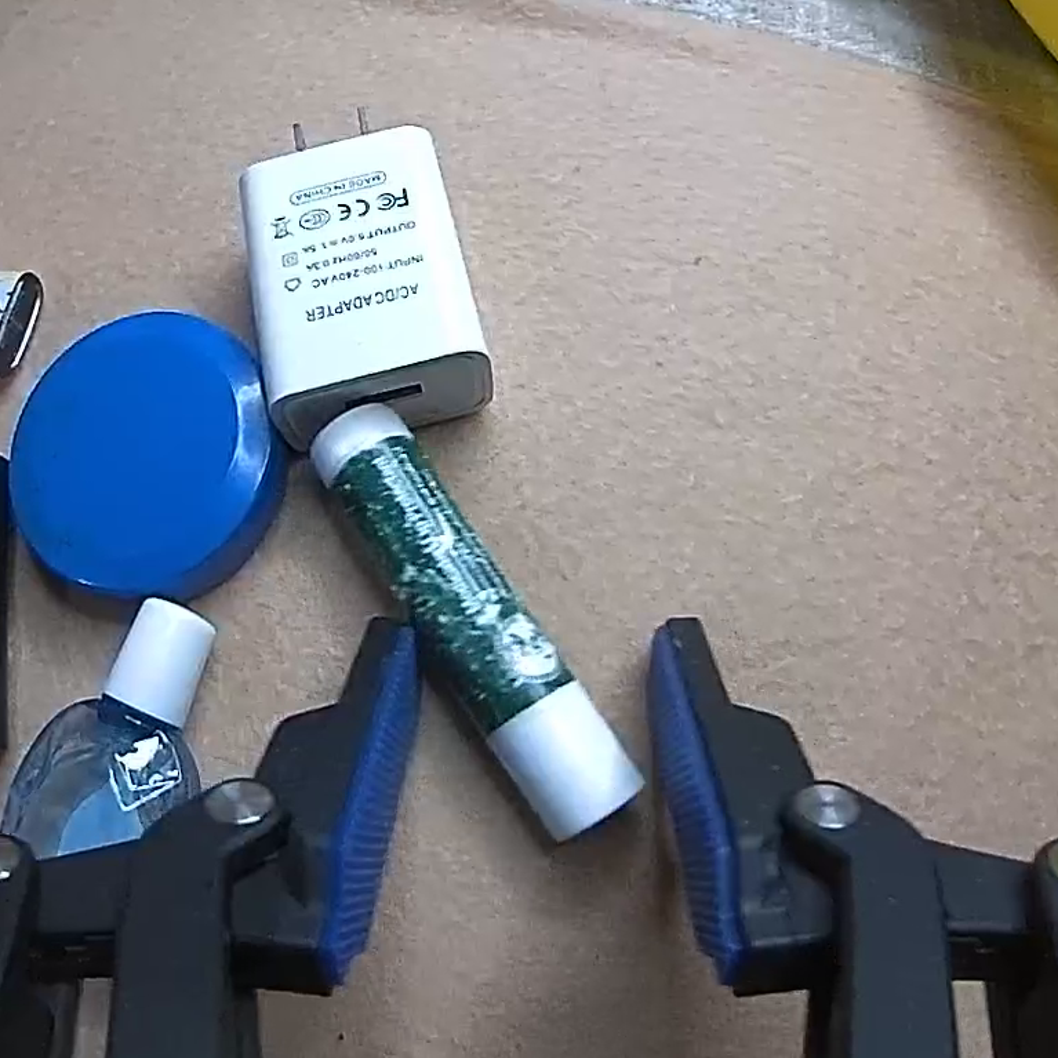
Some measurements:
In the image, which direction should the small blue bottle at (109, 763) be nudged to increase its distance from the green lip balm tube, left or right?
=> left
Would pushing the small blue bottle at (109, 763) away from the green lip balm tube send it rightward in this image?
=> no
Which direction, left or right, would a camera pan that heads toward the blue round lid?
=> left
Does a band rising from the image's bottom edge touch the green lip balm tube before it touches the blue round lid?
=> yes
